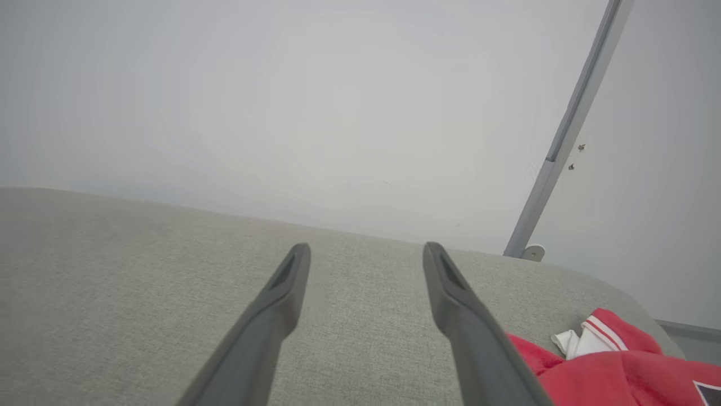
Compute the depth of pixel (338, 75) in camera coordinates.
A: 0.644 m
B: 0.991 m
C: 0.418 m
-> C
How far back from the lens is pixel (159, 234)?
A: 0.351 m
B: 0.620 m
C: 0.199 m
-> A
Pixel (183, 374) or pixel (628, 267), which one's closer?
A: pixel (183, 374)
B: pixel (628, 267)
-> A
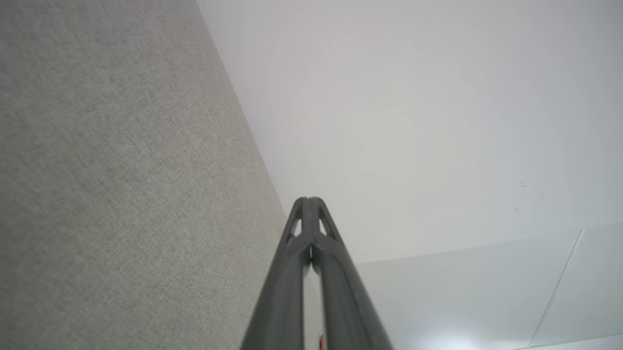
Compute the depth of pixel (254, 253) in camera coordinates.
A: 0.520 m
B: 0.312 m
-> B
How far back from the lens is pixel (271, 215)?
A: 0.707 m
B: 0.408 m
C: 1.225 m
D: 0.236 m
-> B
Pixel (209, 186) or pixel (75, 299), which one's closer?
A: pixel (75, 299)
B: pixel (209, 186)
-> A
